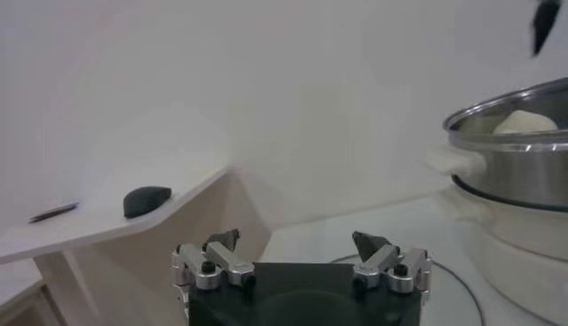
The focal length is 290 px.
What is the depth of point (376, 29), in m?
0.620
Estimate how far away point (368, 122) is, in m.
0.677
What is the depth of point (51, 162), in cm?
89.7
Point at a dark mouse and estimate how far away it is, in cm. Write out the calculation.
Location: (145, 198)
Edge pixels: (123, 207), (170, 191)
Span in the image = sqrt((170 - 123)^2 + (207 - 191)^2) = 50 px
True span: about 8.8 cm
Depth = focal length * true span / span in the image = 290 * 8.8 / 50 = 51.0 cm
